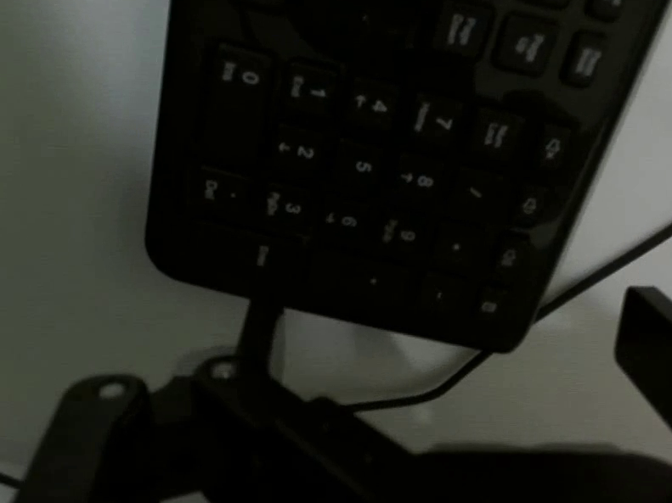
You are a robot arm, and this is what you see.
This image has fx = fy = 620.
Q1. i need the depth for the keyboard located at (378, 156)
A1. 19.2 centimeters.

Q2. I'd like to know the distance between the point at (310, 350) and the keyboard located at (378, 156).
A2. 9.2 centimeters.

Q3. Determine whether the point at (582, 448) is positioned at a distance of less than 60 centimeters from the camera.
A3. Yes.

Q4. Work out how far the point at (59, 48) is from the camera's viewpoint.
A4. 19.2 centimeters.

